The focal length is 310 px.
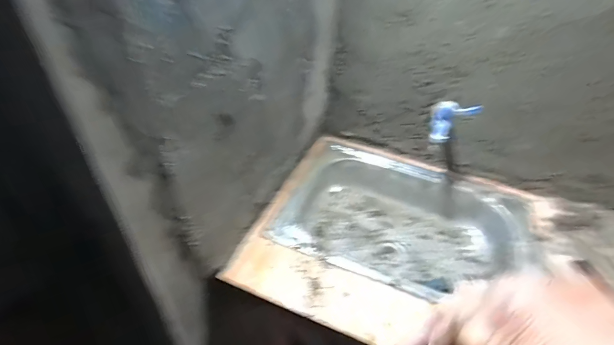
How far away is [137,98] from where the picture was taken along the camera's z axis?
0.316 meters

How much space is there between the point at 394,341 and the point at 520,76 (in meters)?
0.635

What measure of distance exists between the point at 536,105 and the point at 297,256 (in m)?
0.659

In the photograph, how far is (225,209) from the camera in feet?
1.732

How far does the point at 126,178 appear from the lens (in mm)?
350

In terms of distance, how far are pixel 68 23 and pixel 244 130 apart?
29.1 centimetres

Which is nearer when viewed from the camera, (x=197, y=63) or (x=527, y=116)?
(x=197, y=63)

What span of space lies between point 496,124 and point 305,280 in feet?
2.075

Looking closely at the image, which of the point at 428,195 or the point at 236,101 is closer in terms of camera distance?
the point at 236,101

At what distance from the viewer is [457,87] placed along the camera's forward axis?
794 millimetres

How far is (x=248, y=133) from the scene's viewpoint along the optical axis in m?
0.536

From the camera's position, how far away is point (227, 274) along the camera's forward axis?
1.878 feet

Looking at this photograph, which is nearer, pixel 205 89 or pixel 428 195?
pixel 205 89

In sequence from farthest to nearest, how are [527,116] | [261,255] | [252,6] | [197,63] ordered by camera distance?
[527,116] → [261,255] → [252,6] → [197,63]

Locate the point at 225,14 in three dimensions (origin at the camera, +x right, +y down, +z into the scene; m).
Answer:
(-0.101, -0.197, 0.391)

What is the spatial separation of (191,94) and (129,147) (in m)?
0.092

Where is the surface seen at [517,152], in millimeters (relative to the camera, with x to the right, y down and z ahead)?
(553, -53, 825)

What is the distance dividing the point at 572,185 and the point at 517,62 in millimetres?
334

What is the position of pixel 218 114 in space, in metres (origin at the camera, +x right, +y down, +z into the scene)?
(-0.125, -0.083, 0.444)

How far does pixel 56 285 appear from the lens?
3.937ft

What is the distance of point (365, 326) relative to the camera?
52.3 centimetres

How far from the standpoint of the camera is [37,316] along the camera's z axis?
1.175 meters

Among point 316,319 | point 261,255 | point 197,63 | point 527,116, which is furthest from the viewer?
point 527,116
